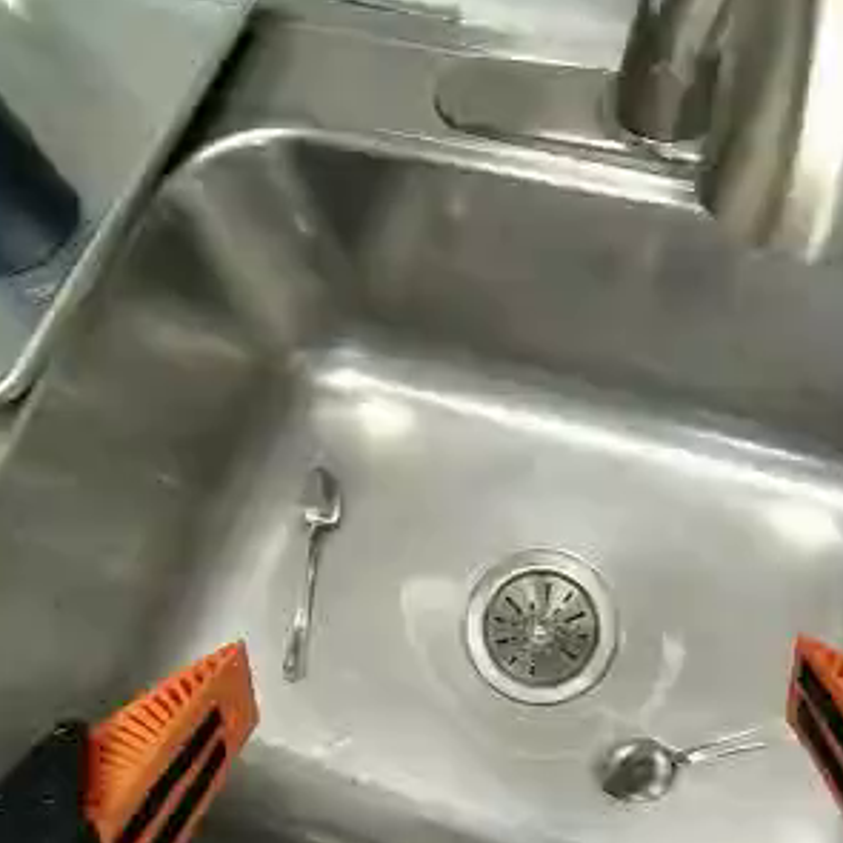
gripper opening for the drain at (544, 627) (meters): 0.106
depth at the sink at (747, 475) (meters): 0.520
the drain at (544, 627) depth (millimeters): 501
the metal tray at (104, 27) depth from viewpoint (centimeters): 42.9
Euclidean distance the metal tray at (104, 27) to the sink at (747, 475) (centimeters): 52.7
